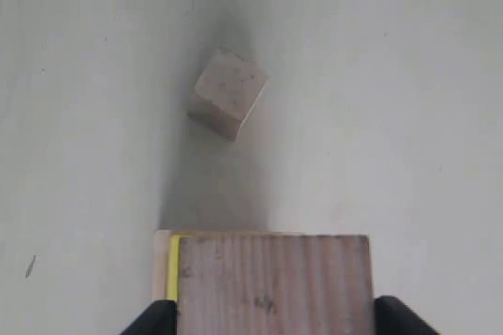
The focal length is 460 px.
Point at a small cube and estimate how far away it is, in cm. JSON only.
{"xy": [230, 84], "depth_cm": 30.1}
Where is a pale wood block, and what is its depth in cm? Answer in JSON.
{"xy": [276, 295], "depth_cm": 10.7}
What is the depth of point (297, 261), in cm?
11.0
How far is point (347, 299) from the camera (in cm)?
10.9
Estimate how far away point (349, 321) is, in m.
0.108
